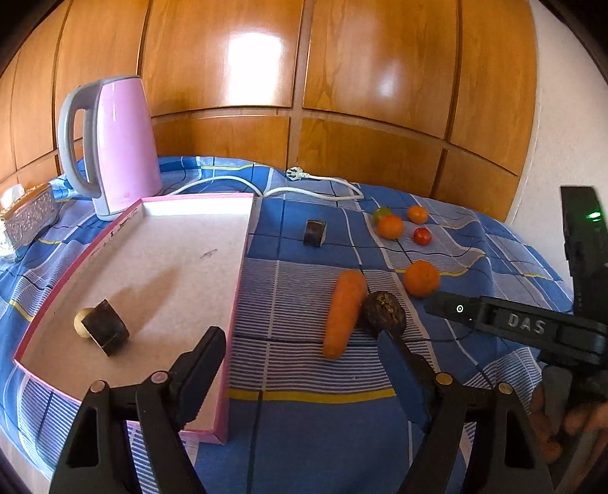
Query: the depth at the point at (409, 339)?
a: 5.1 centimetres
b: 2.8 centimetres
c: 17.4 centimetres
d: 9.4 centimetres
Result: c
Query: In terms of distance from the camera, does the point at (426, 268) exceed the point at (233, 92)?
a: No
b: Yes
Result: a
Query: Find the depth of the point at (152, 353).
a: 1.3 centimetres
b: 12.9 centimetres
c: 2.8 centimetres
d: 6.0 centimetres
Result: b
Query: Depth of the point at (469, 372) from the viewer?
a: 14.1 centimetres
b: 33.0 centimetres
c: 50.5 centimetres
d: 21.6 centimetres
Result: a
